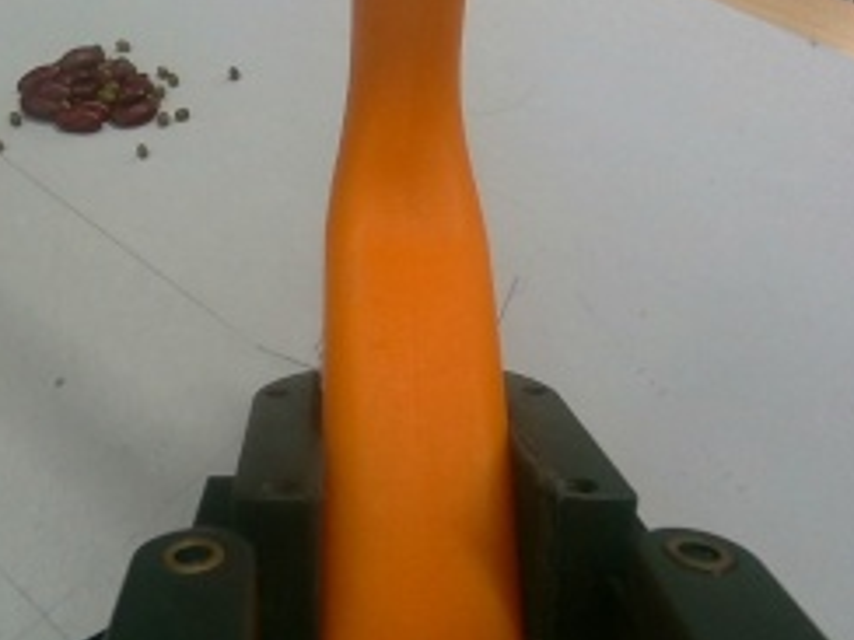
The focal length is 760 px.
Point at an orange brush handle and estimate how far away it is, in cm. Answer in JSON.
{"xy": [421, 624], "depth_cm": 7.9}
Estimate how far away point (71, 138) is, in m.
0.272
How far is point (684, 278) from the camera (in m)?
0.255
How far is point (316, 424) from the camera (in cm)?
9.5
